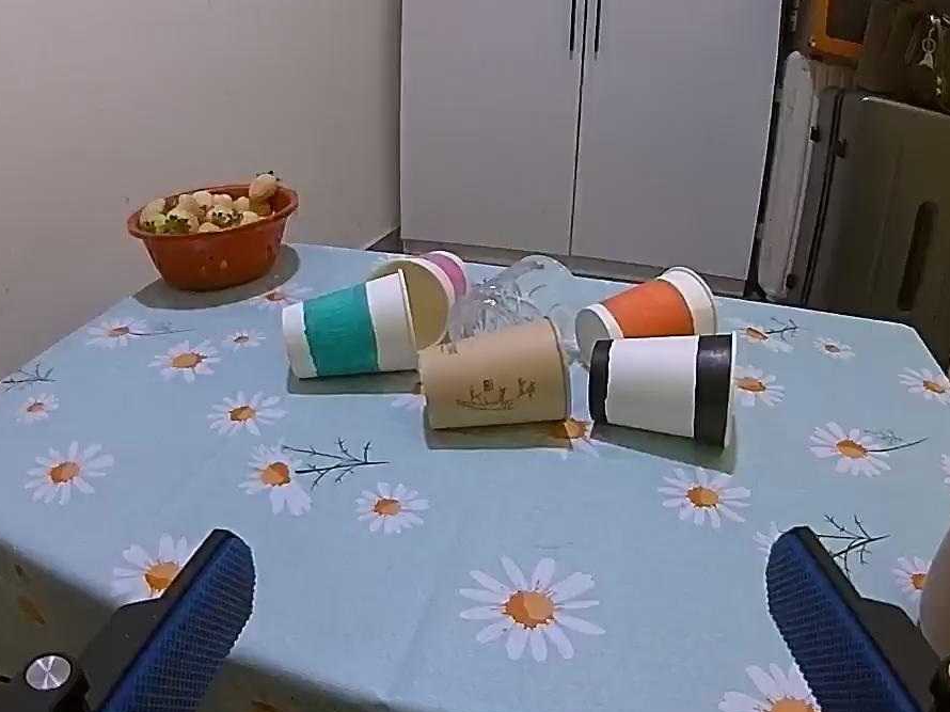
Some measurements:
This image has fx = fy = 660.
(1) Give your best guess for how wide the teal-banded paper cup at column 344, row 331 is.
Solution: I'd put it at 60 millimeters.
(2) Report the longest visible dimension of the teal-banded paper cup at column 344, row 331.
Solution: Around 91 millimeters, longest side.
